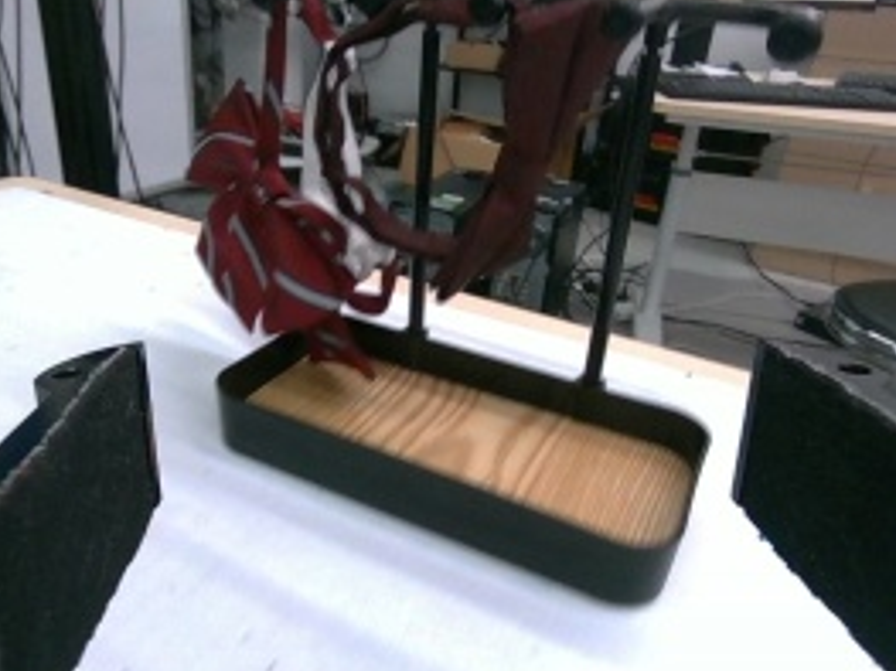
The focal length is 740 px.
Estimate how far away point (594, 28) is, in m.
0.24
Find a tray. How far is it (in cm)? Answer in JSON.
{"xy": [519, 461], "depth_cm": 31.8}
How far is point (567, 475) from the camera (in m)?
0.31
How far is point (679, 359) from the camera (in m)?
0.47
